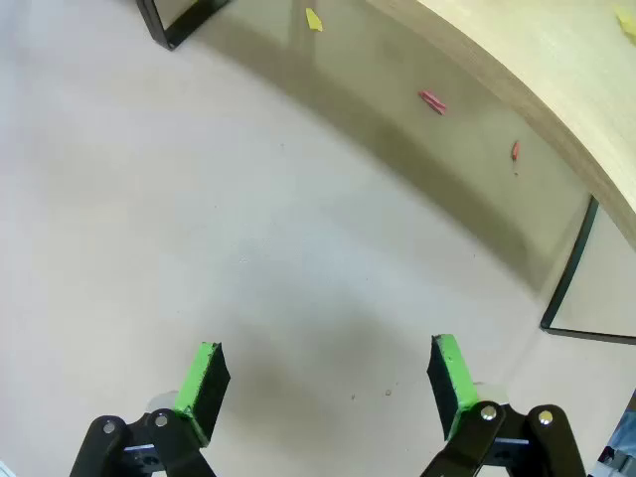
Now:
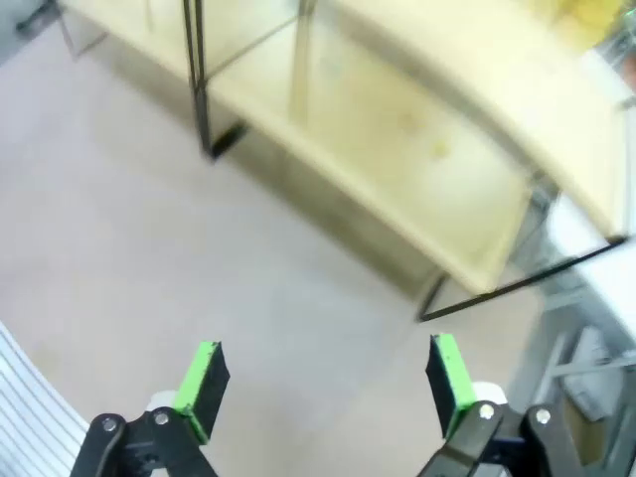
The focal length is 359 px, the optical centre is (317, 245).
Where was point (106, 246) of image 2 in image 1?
[9, 218]
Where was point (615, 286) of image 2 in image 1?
out of view
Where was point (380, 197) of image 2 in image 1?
[582, 103]
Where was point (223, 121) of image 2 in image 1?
out of view
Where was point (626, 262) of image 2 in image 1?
out of view
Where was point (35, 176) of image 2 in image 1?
out of view
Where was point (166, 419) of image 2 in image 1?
on the gripper
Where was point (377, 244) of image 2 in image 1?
[484, 193]
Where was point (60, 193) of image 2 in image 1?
out of view
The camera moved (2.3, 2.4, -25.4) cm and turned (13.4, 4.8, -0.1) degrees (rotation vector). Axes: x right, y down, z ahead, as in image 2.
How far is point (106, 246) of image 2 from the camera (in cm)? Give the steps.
In image 1: (9, 218)
Lens distortion: too large to triangulate
Depth by eye ≈ 45.3 cm
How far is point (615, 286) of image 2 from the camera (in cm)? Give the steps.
In image 1: out of view, so can't triangulate
Depth by eye ≈ 64.2 cm
